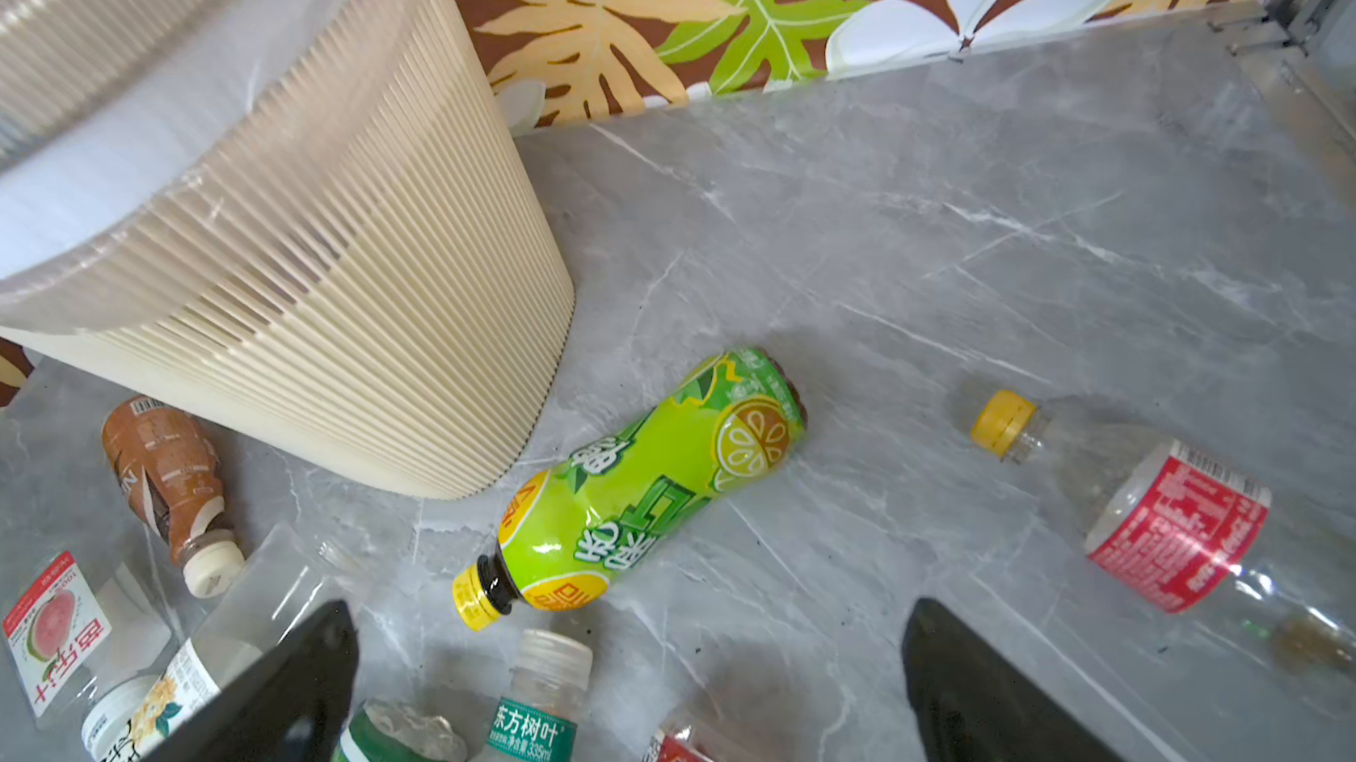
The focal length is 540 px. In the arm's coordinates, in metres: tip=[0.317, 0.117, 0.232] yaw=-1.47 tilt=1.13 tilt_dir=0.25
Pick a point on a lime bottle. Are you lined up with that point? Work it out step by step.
Lime bottle: at (648, 494)
Where the gripper would land if lowered vertically: (755, 713)
Error right in the picture ≈ -0.036 m
Error up in the picture ≈ 0.083 m
Picture right, in the arm's axes = (cos(yaw), sin(yaw)) = (cos(-1.47), sin(-1.47)) = (0.101, -0.995)
Picture up, in the arm's axes = (-sin(yaw), cos(yaw)) = (0.995, 0.101)
Move = error right × picture right + error up × picture up = -0.036 × (0.101, -0.995) + 0.083 × (0.995, 0.101) = (0.079, 0.044) m
Goal = tip + move = (0.317, 0.117) + (0.079, 0.044) = (0.396, 0.161) m
Distance to move = √(0.079² + 0.044²) = 0.090 m
Lined up (within 0.02 m)? 0.090 ≥ 0.02, so no
